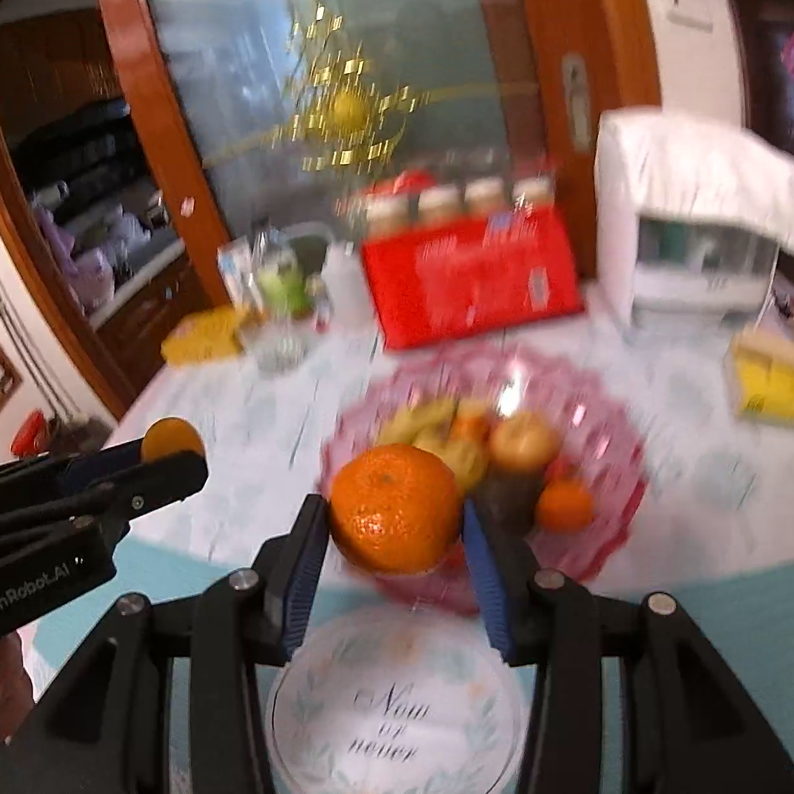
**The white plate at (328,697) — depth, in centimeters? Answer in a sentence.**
The estimated depth of the white plate at (328,697) from the camera is 24.4 centimeters.

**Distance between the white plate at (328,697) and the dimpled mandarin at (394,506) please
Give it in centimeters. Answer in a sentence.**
From the white plate at (328,697) to the dimpled mandarin at (394,506) it is 25.2 centimeters.

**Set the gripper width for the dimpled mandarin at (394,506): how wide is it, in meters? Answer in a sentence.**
The dimpled mandarin at (394,506) measures 0.040 meters across.

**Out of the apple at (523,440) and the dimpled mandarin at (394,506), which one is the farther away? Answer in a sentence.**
Between the apple at (523,440) and the dimpled mandarin at (394,506), the object deeper in the scene is the apple.

